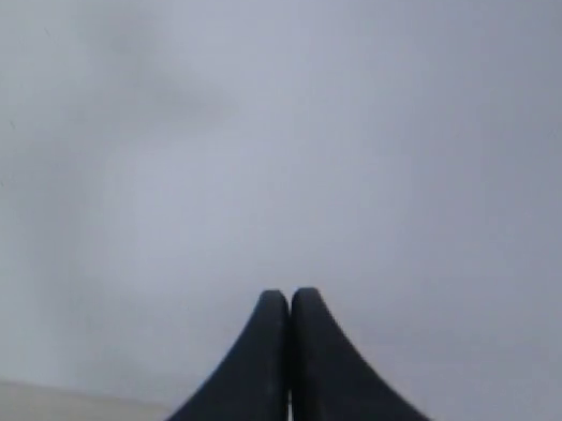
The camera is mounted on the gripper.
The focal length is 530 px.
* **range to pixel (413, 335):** 58.2 centimeters
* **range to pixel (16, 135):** 57.2 centimeters
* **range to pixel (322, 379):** 8.0 centimeters
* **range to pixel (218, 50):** 49.2 centimeters
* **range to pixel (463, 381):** 59.3 centimeters
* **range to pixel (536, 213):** 50.1 centimeters
